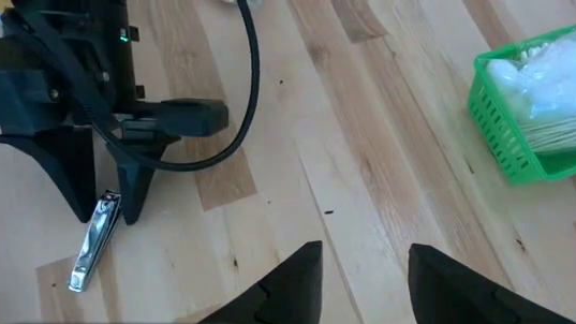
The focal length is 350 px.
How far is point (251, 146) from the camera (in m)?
0.305
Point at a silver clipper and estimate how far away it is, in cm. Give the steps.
Location: (107, 210)
Endpoints: (77, 291), (115, 192)
Size in the image = √((115 − 77)² + (291 − 192)²) = 106 px
Physical size ≈ 7.8 cm
Depth = focal length × physical size ÷ size in the image = 350 × 7.8 ÷ 106 = 25.8 cm
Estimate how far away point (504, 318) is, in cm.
6.1
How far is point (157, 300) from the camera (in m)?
0.262
